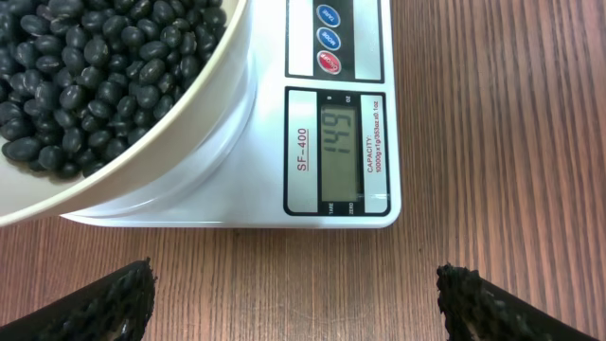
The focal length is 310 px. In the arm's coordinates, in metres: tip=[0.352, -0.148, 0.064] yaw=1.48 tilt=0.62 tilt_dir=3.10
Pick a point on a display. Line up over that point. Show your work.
Display: pixel (337, 118)
Going straight down, the gripper lands at: (306, 254)
Error right in the image ≈ 0.015 m
Error up in the image ≈ 0.073 m
Image right, in the arm's axes = (cos(yaw), sin(yaw)) = (cos(1.48), sin(1.48)) = (0.091, 0.996)
Image up, in the arm's axes = (-sin(yaw), cos(yaw)) = (-0.996, 0.091)
Move = error right × image right + error up × image up = 0.015 × (0.091, 0.996) + 0.073 × (-0.996, 0.091) = (-0.071, 0.022) m
Goal = tip + move = (0.352, -0.148) + (-0.071, 0.022) = (0.281, -0.126) m
Distance to move = √((-0.071)² + 0.022²) = 0.074 m
Lined up already (within 0.02 m)? 0.074 ≥ 0.02, so no
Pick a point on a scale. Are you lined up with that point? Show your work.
Scale: pixel (294, 167)
Going straight down, the gripper lands at: (306, 254)
Error right in the image ≈ -0.006 m
Error up in the image ≈ 0.046 m
Image right, in the arm's axes = (cos(yaw), sin(yaw)) = (cos(1.48), sin(1.48)) = (0.091, 0.996)
Image up, in the arm's axes = (-sin(yaw), cos(yaw)) = (-0.996, 0.091)
Move = error right × image right + error up × image up = -0.006 × (0.091, 0.996) + 0.046 × (-0.996, 0.091) = (-0.046, -0.002) m
Goal = tip + move = (0.352, -0.148) + (-0.046, -0.002) = (0.306, -0.150) m
Distance to move = √((-0.046)² + (-0.002)²) = 0.046 m
Lined up (within 0.02 m)? 0.046 ≥ 0.02, so no
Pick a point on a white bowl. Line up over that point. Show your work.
White bowl: pixel (201, 105)
Going straight down, the gripper lands at: (306, 254)
Error right in the image ≈ -0.027 m
Error up in the image ≈ 0.049 m
Image right, in the arm's axes = (cos(yaw), sin(yaw)) = (cos(1.48), sin(1.48)) = (0.091, 0.996)
Image up, in the arm's axes = (-sin(yaw), cos(yaw)) = (-0.996, 0.091)
Move = error right × image right + error up × image up = -0.027 × (0.091, 0.996) + 0.049 × (-0.996, 0.091) = (-0.051, -0.022) m
Goal = tip + move = (0.352, -0.148) + (-0.051, -0.022) = (0.301, -0.170) m
Distance to move = √((-0.051)² + (-0.022)²) = 0.056 m
Lined up already (within 0.02 m)? 0.056 ≥ 0.02, so no
